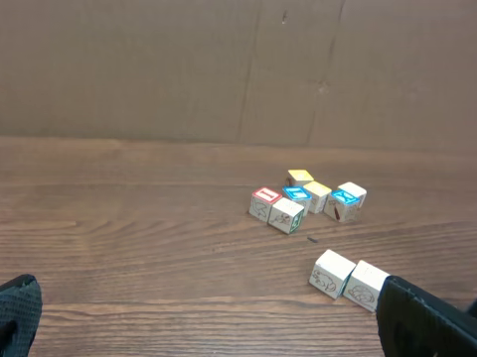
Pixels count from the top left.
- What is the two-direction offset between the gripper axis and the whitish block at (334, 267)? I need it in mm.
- Right by 128 millimeters and down by 143 millimeters.
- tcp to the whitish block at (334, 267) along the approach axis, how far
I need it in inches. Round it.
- 7 inches.
